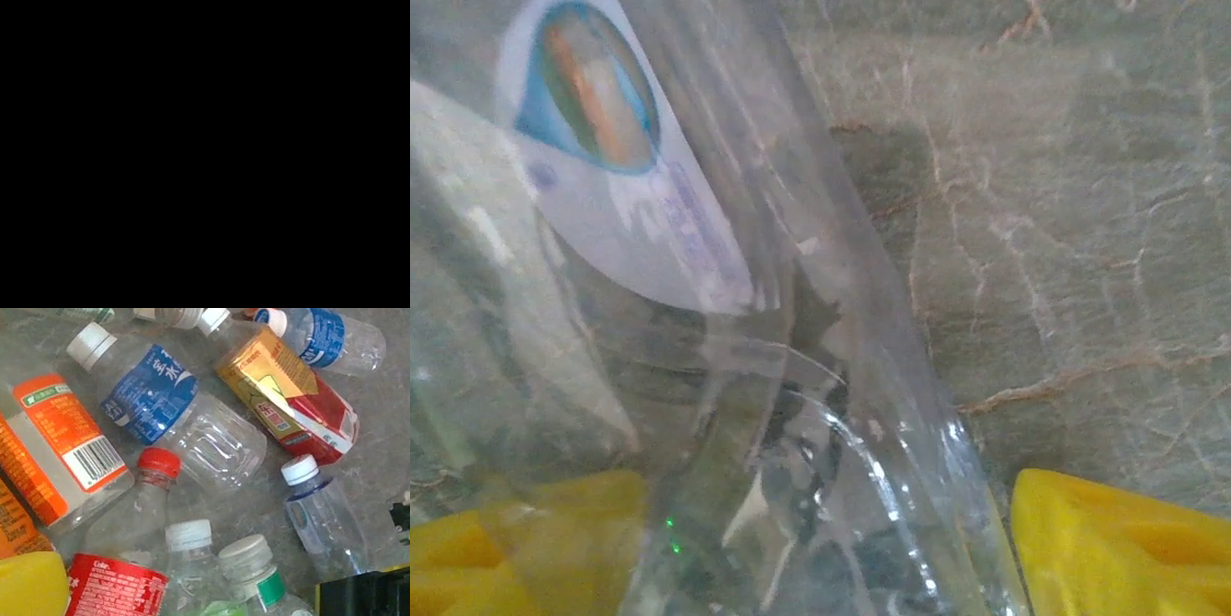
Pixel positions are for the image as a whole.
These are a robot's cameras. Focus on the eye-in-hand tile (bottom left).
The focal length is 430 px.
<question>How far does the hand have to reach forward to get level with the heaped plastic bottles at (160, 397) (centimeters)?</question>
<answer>19.9 cm.</answer>
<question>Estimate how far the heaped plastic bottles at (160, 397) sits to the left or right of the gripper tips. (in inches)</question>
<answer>Left 3.1 in.</answer>
